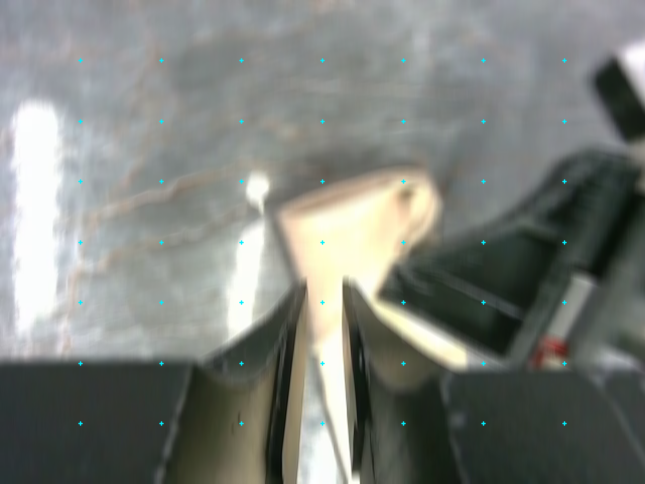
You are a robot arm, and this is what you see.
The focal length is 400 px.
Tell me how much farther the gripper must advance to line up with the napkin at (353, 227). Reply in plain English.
The remaining forward travel before the fingers are even with the napkin at (353, 227) is 4.4 centimeters.
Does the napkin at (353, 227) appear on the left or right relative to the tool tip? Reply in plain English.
To line up with the napkin at (353, 227), the gripper must shift right.
